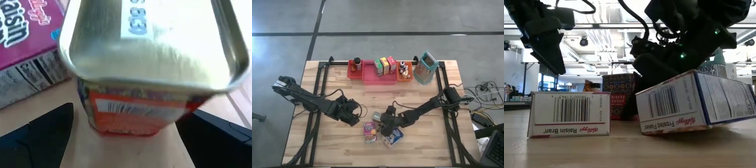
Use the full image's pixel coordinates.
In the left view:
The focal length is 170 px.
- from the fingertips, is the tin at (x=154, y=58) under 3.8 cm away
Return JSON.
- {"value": false}
